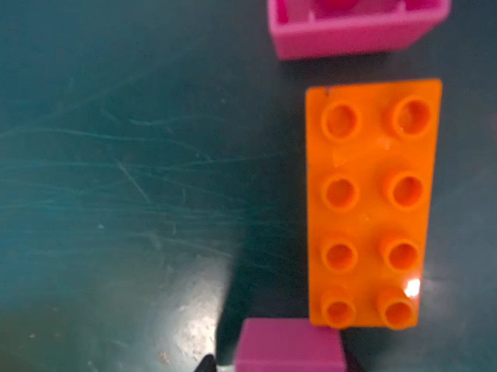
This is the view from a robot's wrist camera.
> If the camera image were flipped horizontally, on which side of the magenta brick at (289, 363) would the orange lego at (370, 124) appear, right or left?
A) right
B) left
B
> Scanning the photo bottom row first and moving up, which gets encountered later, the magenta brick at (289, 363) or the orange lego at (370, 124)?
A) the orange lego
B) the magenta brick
A
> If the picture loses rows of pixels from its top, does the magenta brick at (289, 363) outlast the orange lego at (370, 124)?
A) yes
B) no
A
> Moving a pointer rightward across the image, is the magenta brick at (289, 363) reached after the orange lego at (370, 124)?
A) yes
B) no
B
